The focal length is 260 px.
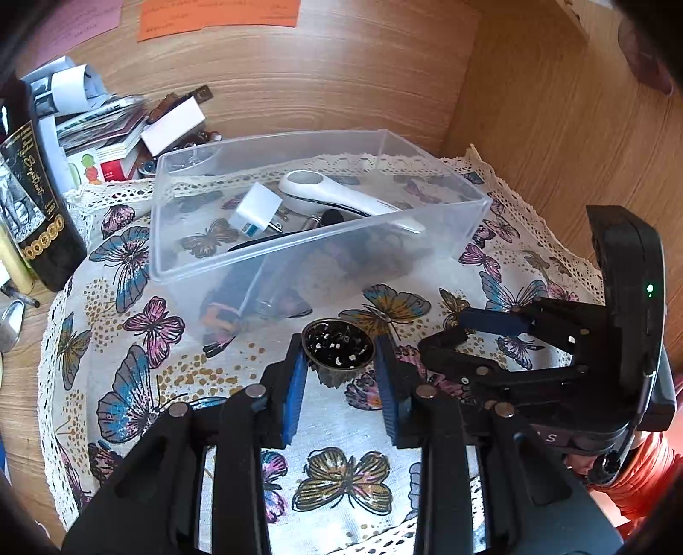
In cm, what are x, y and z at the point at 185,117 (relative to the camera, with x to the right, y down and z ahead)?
(-16.6, -16.7, 20.2)

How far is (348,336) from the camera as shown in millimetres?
112

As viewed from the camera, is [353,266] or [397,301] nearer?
[353,266]

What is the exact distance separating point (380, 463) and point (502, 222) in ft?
1.147

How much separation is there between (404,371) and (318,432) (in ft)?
0.244

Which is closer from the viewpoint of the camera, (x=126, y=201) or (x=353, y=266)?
(x=353, y=266)

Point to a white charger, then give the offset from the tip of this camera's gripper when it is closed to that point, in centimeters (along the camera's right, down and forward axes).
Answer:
(256, 209), offset (-6.6, -8.6, 6.1)

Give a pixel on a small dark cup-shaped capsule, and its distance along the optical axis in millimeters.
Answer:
(337,346), 108 millimeters

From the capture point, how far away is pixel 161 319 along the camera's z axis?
149 millimetres

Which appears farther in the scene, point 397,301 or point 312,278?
point 397,301

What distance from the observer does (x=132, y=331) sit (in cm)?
13.8

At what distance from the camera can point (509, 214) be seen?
1.138 feet

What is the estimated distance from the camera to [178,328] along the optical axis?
14.9 cm

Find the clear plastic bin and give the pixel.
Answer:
(299, 256)

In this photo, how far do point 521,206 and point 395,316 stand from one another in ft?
1.004

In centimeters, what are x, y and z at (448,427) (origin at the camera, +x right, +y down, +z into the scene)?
(2.8, 4.1, 5.7)

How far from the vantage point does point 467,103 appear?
360 millimetres

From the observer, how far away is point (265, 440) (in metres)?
0.063

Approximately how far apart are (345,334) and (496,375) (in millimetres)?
85

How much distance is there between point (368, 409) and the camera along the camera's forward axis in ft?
0.461
